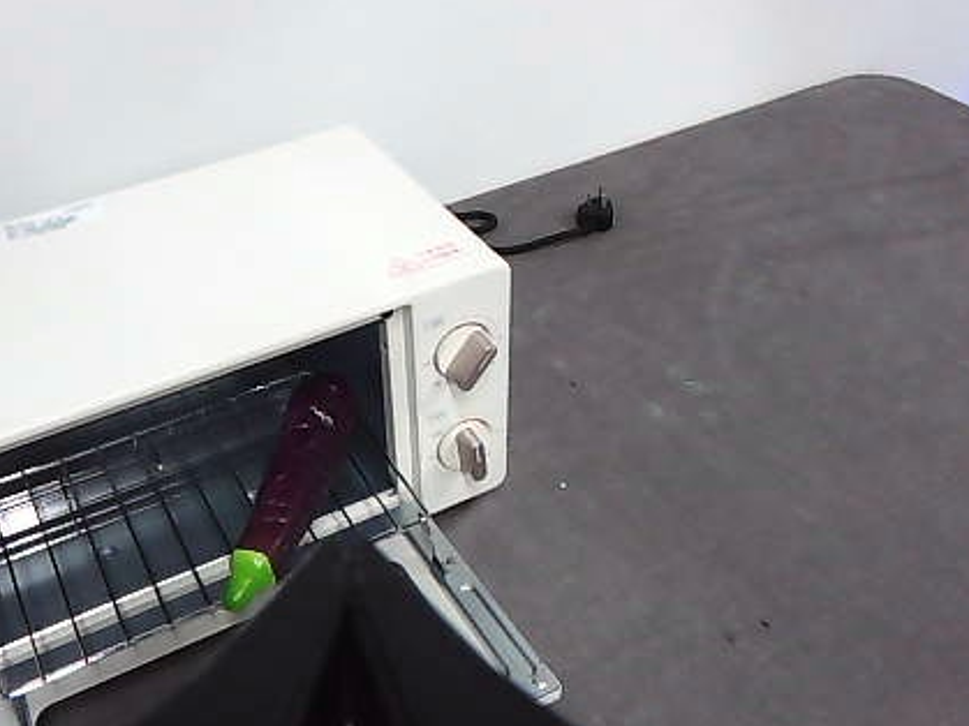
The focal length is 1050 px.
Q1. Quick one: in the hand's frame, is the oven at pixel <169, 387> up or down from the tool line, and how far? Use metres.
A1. down 0.123 m

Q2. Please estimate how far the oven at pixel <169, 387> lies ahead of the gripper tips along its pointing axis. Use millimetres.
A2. about 379 mm

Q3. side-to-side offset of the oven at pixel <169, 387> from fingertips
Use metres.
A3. left 0.089 m

